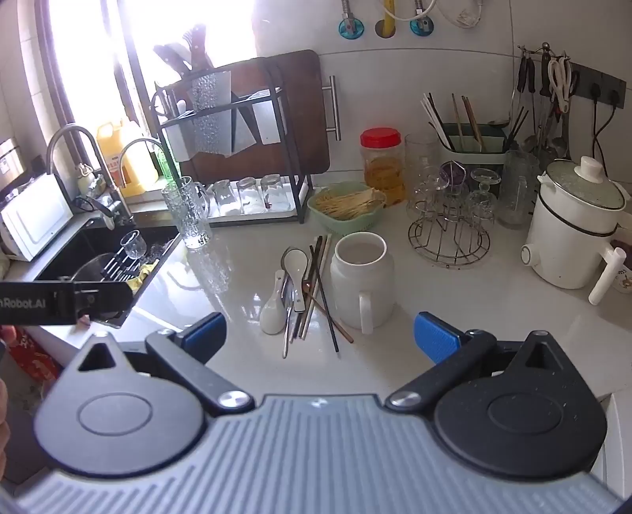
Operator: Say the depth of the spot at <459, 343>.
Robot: 0.088m
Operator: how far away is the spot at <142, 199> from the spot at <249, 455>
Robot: 1.129m
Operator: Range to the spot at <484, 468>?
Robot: 0.032m
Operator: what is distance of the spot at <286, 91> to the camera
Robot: 0.609m
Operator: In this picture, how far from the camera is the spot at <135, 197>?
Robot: 0.929m
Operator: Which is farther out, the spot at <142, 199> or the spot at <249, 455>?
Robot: the spot at <142, 199>
